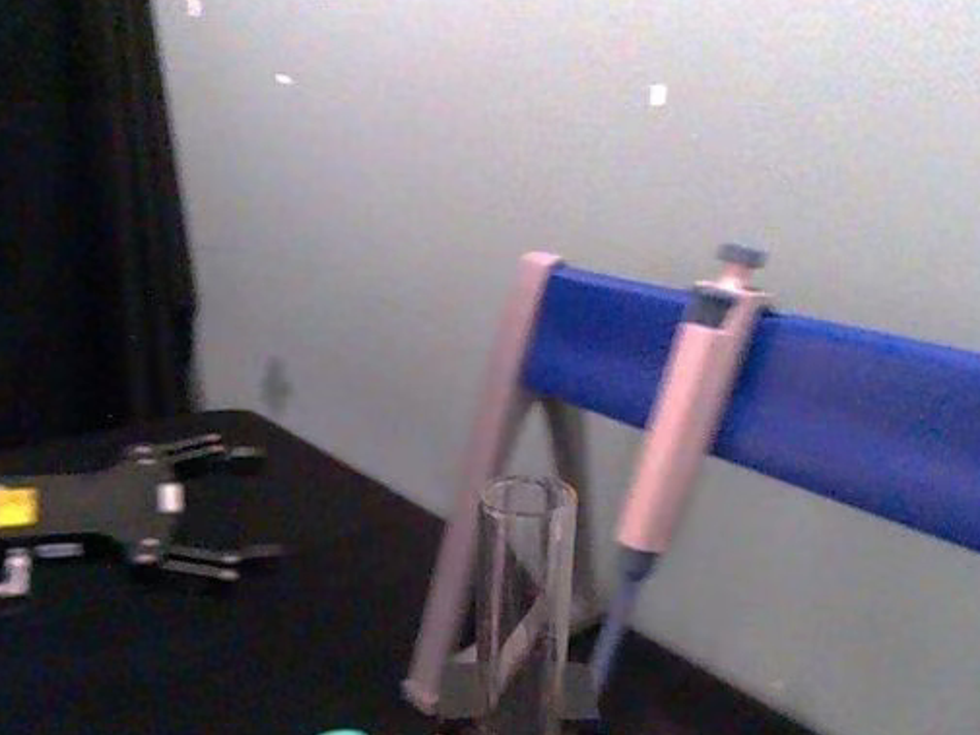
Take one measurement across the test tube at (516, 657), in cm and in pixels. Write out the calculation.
True size ≈ 1.6 cm
Opposite edges: (477, 656), (565, 660)
Size in the image = √((565 − 477)² + (660 − 656)²) = 88 px
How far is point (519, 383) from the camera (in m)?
0.425
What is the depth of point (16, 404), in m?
0.927
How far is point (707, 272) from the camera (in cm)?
46.5
